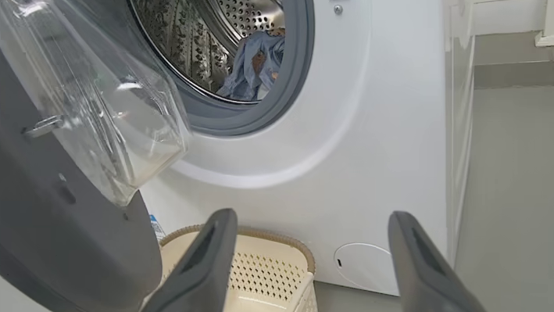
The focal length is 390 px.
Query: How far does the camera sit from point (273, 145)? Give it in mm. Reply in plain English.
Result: The range from the camera to point (273, 145) is 505 millimeters.
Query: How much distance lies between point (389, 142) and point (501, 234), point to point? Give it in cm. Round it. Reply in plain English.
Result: The vector from point (389, 142) to point (501, 234) has a length of 36 centimeters.
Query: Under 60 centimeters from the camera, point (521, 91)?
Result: no
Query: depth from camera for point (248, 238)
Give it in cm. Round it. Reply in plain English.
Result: Point (248, 238) sits 59 centimeters from the camera.
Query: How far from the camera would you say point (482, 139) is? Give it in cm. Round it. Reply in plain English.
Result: The range from the camera to point (482, 139) is 86 centimeters.
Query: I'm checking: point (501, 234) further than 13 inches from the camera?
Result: yes
